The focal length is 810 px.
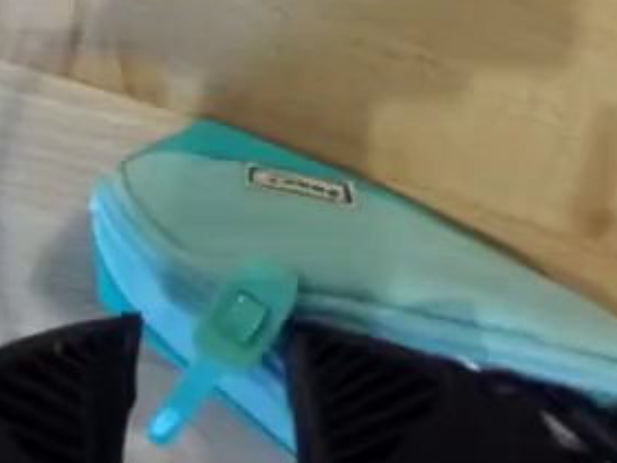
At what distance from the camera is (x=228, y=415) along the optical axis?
303 millimetres

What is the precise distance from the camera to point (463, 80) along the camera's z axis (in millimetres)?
291

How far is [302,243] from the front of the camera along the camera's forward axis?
0.23 meters

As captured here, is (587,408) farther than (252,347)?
Yes

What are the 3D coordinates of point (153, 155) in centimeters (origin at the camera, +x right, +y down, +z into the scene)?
(-5.0, -2.4, 25.3)

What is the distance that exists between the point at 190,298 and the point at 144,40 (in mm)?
105

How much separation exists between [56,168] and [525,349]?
167 mm

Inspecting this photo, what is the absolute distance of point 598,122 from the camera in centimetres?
29.8

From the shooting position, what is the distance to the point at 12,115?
0.28 meters

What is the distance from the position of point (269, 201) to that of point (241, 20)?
0.250 feet

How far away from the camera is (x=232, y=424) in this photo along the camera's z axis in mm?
303

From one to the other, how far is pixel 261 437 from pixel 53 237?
0.11 meters

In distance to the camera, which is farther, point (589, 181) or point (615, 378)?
point (589, 181)

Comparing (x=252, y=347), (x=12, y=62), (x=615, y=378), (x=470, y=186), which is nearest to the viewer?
(x=252, y=347)

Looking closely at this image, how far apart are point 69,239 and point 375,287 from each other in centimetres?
12.4

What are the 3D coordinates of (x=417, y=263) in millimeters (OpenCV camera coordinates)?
(29, 9, 228)

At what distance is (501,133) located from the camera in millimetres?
295

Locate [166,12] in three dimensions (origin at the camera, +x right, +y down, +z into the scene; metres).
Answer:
(-0.049, -0.075, 0.275)

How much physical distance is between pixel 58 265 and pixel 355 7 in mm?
138

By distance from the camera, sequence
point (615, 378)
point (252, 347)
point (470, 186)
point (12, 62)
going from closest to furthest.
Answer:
point (252, 347) < point (615, 378) < point (12, 62) < point (470, 186)

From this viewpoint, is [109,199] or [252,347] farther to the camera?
[109,199]

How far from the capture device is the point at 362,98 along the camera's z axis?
0.29 meters

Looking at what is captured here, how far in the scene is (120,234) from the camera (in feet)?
0.75
